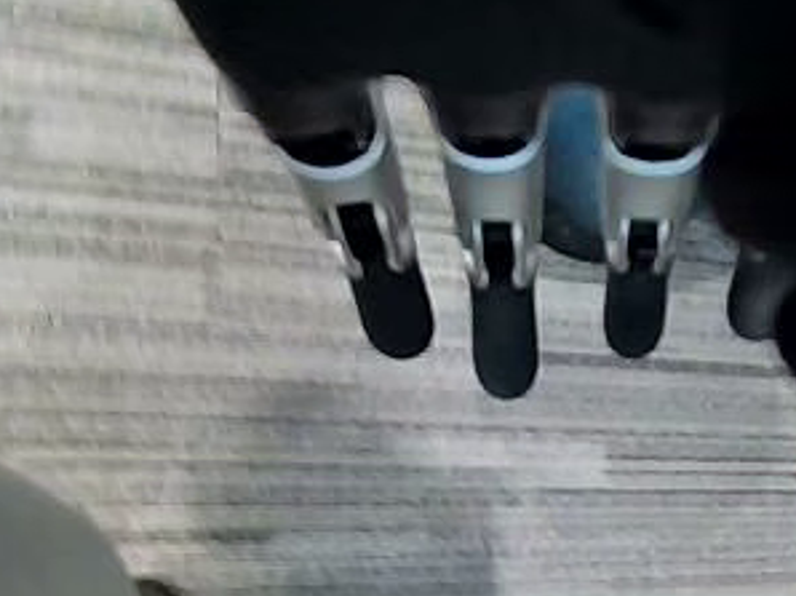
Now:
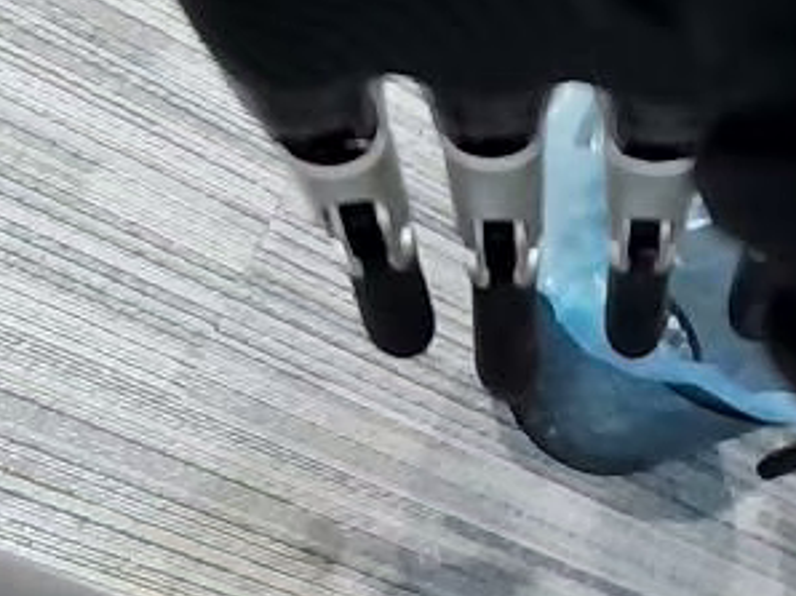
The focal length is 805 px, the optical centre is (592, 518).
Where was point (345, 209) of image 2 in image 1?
on the gripper
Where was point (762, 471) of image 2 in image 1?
hidden
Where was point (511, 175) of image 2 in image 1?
on the gripper
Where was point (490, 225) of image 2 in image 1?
on the gripper
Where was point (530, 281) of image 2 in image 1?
on the gripper
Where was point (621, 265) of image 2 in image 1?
on the gripper
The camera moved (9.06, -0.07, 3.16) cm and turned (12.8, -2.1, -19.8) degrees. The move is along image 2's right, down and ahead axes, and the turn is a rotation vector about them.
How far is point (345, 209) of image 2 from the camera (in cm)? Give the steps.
In image 1: it moves with the camera, so can't triangulate
Depth ≈ 13.5 cm
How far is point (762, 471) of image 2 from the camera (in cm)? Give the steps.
In image 1: hidden, so can't triangulate
Depth ≈ 67.8 cm
